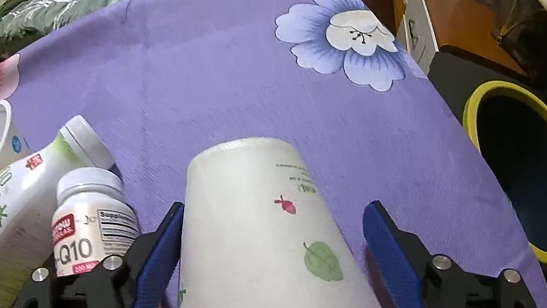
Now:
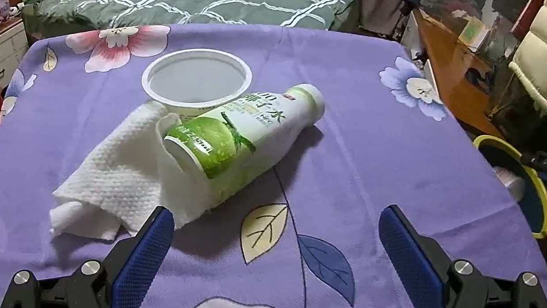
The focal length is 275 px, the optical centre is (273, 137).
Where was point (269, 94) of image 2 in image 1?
[9, 170]
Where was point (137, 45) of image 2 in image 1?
[0, 87]
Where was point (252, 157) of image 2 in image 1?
out of view
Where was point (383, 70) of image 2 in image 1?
[285, 12]
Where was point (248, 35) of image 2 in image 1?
[89, 29]
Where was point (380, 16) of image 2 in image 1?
out of view
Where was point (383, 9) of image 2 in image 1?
out of view
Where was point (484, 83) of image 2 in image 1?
out of view
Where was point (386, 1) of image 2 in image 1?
out of view
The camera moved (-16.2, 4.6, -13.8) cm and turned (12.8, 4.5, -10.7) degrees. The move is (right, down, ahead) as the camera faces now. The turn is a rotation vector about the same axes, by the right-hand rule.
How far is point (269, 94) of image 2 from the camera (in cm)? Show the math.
Match in image 1: (9, 170)
Lens distortion: too large to triangulate
Depth by eye ≈ 22.3 cm
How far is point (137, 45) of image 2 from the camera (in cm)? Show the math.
Match in image 1: (0, 87)
Lens distortion: too large to triangulate
Depth by eye ≈ 34.1 cm
